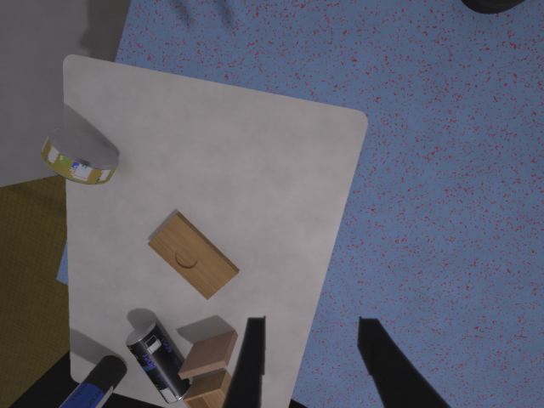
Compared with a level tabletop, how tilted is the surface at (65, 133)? 90 deg
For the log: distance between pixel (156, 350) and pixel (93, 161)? 31 centimetres
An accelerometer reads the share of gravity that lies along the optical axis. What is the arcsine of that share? 72 deg
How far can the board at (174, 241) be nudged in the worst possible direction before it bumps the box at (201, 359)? 7 centimetres
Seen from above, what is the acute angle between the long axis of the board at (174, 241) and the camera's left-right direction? 45 deg
